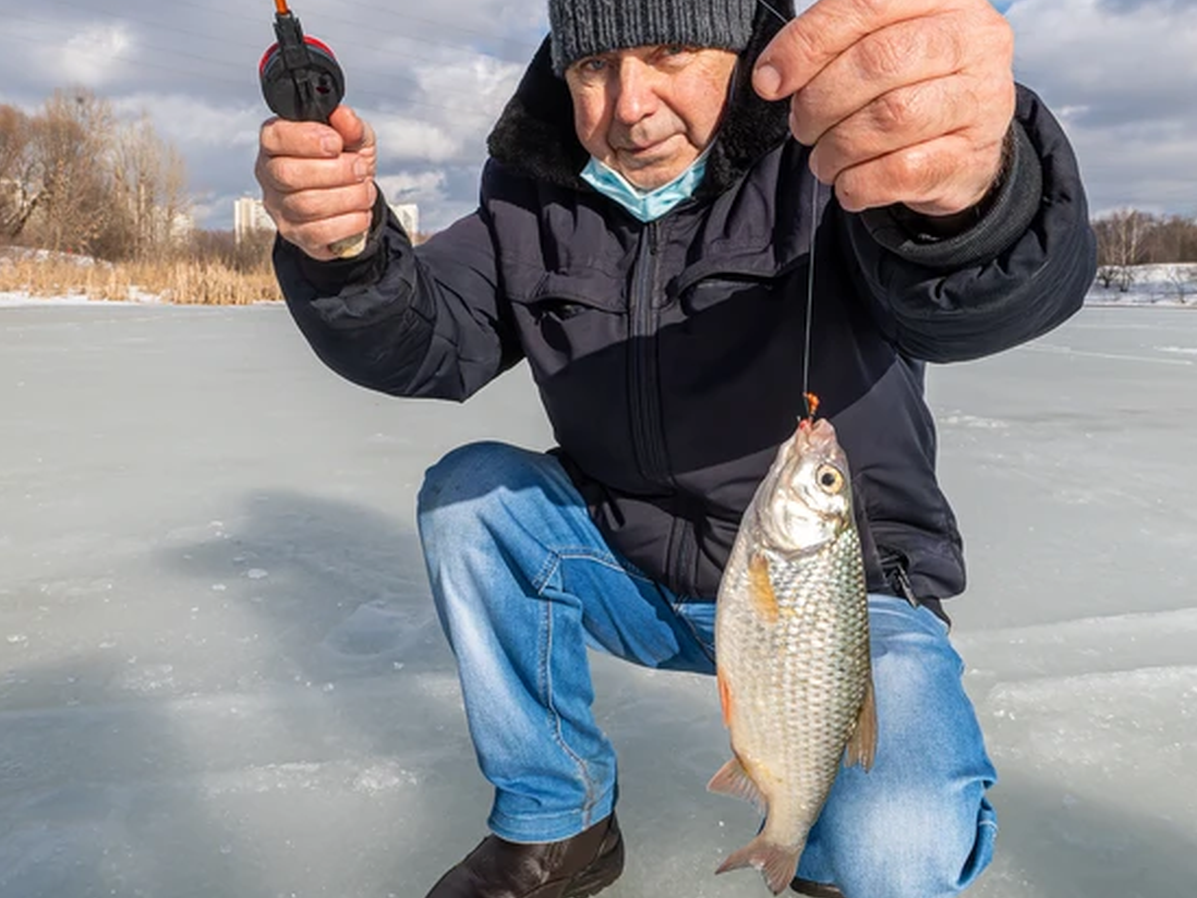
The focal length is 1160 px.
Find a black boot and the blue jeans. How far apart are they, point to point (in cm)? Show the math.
Black boot: at (513, 896), depth ≈ 118.0 cm
Blue jeans: at (607, 604), depth ≈ 138.2 cm
Difference in the image plane ≈ 28.2 cm
Depth difference = 138.2 - 118.0 = 20.2 cm
Straight-line distance = √(difference in the image plane² + depth difference²) = √(28.2² + 20.2²) = 34.7 cm
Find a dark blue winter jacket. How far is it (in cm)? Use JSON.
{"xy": [707, 317], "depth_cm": 135.5}
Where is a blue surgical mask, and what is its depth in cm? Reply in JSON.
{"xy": [646, 199], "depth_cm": 139.8}
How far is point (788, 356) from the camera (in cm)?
133.9
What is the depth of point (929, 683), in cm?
121.4
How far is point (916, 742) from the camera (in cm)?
119.1
